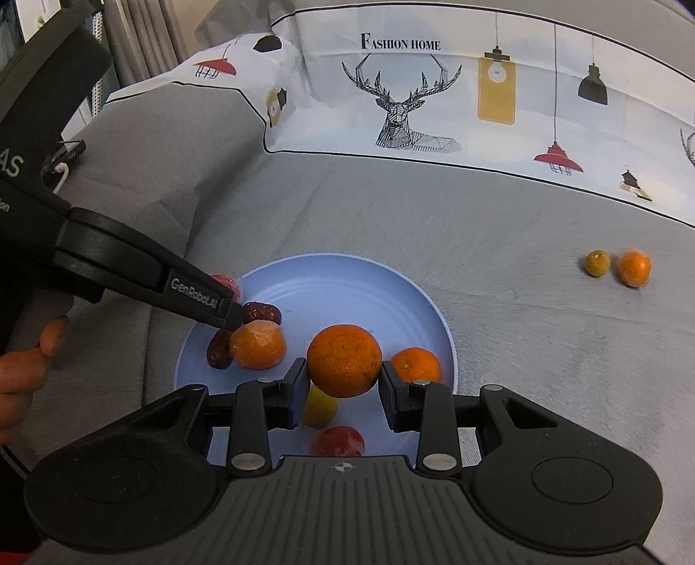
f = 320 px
Prompt: Depth estimate for the wrapped red fruit near 338,441, please.
Response: Roughly 17.3 centimetres.

Prompt: Estimate the distance that separates the wrapped orange fruit near 259,344 and the deer-print pillow near 435,87.
Response: About 45.7 centimetres apart.

Prompt: Determine whether the plate near 330,283 or the yellow fruit near 320,407 is closer to the camera.
Response: I'd say the yellow fruit.

Prompt: If you stretched a string from the small mandarin near 416,365 straight to the wrapped red fruit near 338,441, how long would it be?
Response: Just about 6.6 centimetres.

Prompt: What is the depth value of the small mandarin near 416,365?
Response: Close to 19.4 centimetres.

Prompt: Along the viewing direction, how far away is the deer-print pillow near 435,87?
Response: 42.3 centimetres.

Prompt: Which has the lower depth value, the surface at 232,340 or the surface at 431,24?
Response: The surface at 232,340 sits closer.

Prompt: For my depth test, please say which of the small green-yellow fruit near 597,263 and the surface at 349,449 is the farther object.
Response: It's the small green-yellow fruit near 597,263.

